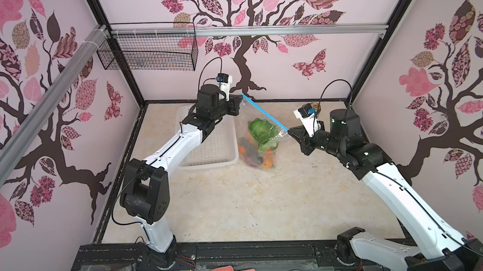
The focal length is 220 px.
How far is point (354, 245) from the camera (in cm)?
63.4
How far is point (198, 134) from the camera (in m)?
0.61
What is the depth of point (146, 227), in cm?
54.7
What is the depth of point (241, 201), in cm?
88.5
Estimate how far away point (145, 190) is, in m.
0.50
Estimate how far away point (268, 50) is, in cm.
106.0
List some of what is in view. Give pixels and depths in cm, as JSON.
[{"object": "black base rail", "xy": [326, 257], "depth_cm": 74.8}]
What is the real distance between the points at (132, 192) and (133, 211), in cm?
4.3
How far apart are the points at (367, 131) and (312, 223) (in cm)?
60.7
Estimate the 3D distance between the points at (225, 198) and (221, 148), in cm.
23.4
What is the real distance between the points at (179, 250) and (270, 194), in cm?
39.8
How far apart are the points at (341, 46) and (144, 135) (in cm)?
105.6
